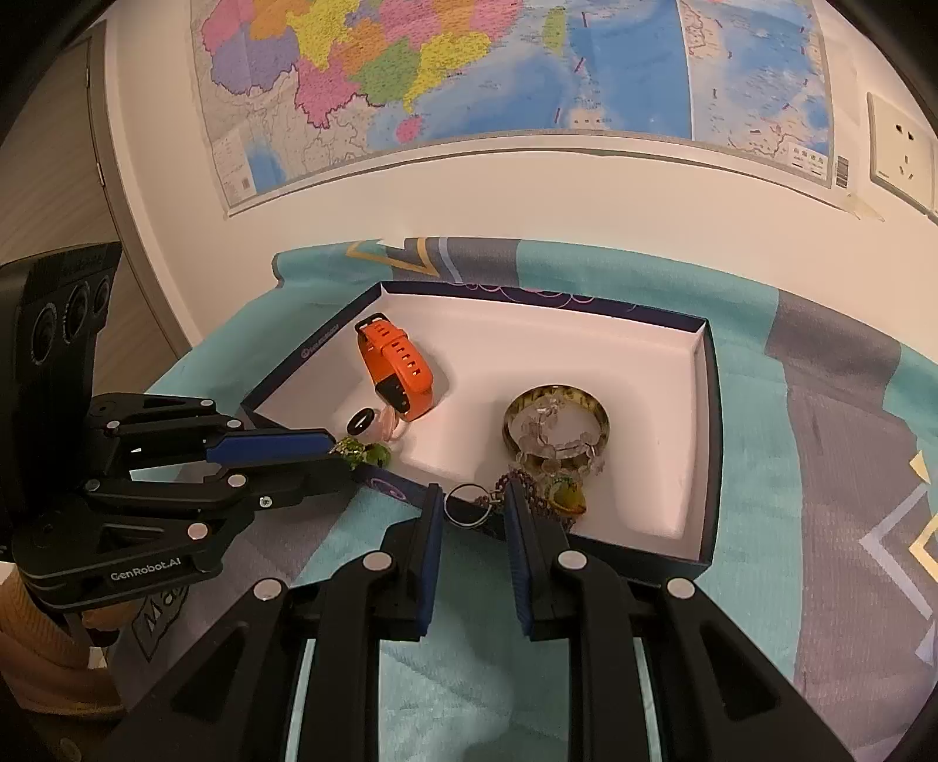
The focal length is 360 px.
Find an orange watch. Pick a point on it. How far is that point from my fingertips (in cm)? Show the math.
Where the fingertips would meet: pixel (474, 504), depth: about 12.9 cm
Orange watch: pixel (399, 370), depth: about 19.2 cm
Ahead = object depth - fingertip depth = 19.2 - 12.9 = 6.3 cm
Right of the fingertips: about -4.0 cm
Down from the fingertips: about -5.6 cm
Distance = sqrt(ahead^2 + right^2 + down^2) = sqrt(6.3^2 + (-4.0)^2 + (-5.6)^2) = 9.3 cm
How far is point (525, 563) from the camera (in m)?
0.082
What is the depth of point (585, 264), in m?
0.302
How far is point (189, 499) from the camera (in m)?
0.087
